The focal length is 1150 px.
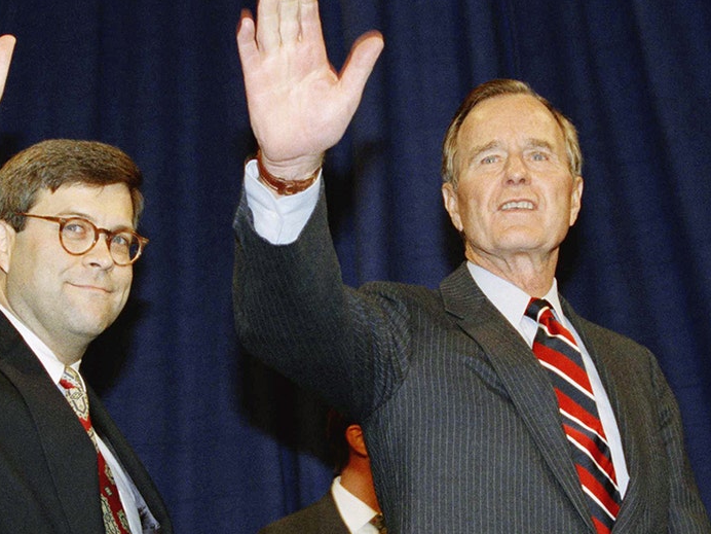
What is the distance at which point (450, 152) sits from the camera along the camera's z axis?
234cm

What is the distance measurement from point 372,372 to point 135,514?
0.70 meters

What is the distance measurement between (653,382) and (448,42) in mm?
1565

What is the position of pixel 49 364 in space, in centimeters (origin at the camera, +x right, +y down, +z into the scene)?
(-60, 19, 225)

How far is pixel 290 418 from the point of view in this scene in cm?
339

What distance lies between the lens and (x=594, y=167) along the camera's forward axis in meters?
3.46

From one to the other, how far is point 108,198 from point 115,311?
0.84 ft

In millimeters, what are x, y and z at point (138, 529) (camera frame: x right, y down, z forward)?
(-424, 512, 2229)

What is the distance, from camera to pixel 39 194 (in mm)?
2423

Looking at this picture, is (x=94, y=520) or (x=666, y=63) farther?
(x=666, y=63)

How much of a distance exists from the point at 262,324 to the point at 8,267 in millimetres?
971

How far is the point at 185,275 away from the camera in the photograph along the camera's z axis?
3.48 meters

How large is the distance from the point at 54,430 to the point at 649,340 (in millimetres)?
1930

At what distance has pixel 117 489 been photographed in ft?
7.12

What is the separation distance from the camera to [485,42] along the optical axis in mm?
3469

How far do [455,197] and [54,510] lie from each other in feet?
3.24

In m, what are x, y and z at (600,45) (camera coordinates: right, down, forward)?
(0.75, -0.68, 3.55)

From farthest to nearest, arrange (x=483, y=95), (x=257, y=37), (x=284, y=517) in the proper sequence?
(x=284, y=517) → (x=483, y=95) → (x=257, y=37)

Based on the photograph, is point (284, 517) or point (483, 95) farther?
point (284, 517)

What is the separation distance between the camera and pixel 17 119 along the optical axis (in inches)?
143

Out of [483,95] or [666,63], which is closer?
[483,95]

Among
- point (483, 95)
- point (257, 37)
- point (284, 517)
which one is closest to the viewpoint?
point (257, 37)

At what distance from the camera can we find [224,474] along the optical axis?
335 cm
